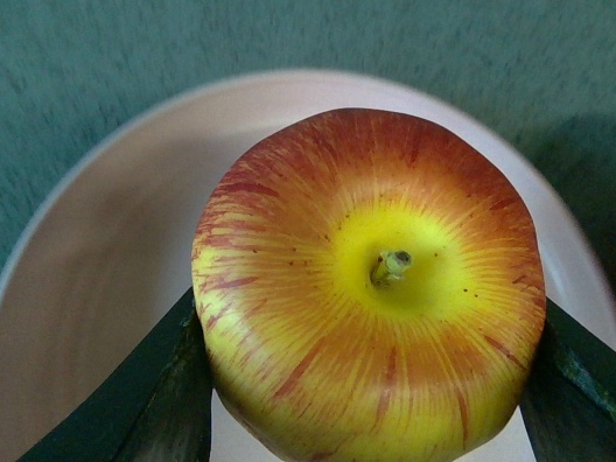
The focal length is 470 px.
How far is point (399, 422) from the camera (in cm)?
6.8
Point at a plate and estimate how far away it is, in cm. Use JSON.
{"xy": [97, 266], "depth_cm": 16.0}
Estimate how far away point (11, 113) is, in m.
0.20
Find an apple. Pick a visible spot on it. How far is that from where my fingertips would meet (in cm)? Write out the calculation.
Where the fingertips would meet: at (349, 286), depth ≈ 10.2 cm
Apple: at (370, 286), depth ≈ 7.9 cm
Forward = object depth − fingertip depth = 7.9 − 10.2 = -2.3 cm
Right of the fingertips ≈ 0.2 cm
Down from the fingertips ≈ -0.5 cm
Total distance = √(forward² + right² + down²) = √((-2.3)² + 0.2² + (-0.5)²) = 2.4 cm
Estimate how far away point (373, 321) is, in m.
0.07
